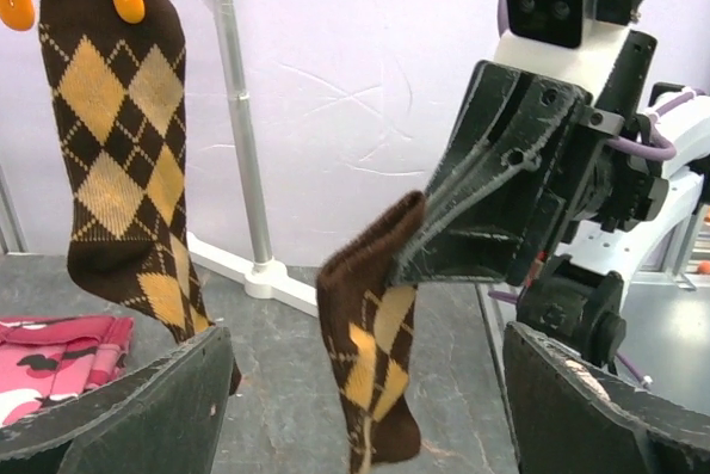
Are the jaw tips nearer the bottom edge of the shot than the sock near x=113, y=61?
Yes.
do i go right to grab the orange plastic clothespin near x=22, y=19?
No
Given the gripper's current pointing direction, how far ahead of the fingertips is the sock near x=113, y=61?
It's 19.0 cm.
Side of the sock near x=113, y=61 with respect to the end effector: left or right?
That's left.
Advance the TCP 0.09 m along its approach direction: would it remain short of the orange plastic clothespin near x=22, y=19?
Yes
